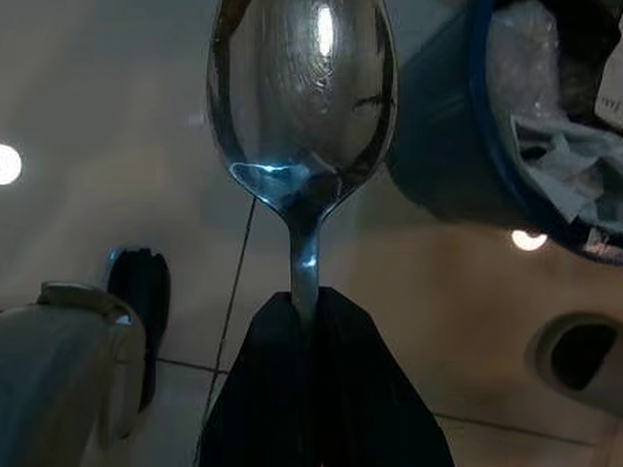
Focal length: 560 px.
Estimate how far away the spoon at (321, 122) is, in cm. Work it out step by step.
Physical size: about 4.0 cm
Edge pixels: (210, 122), (394, 122)
Apparent size = 394 - 210 = 184 px
Depth = focal length * physical size / apparent size = 560 * 4.0 / 184 = 12.2 cm
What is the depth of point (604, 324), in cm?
64.8
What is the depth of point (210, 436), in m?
0.074
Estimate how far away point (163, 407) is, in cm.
62.8
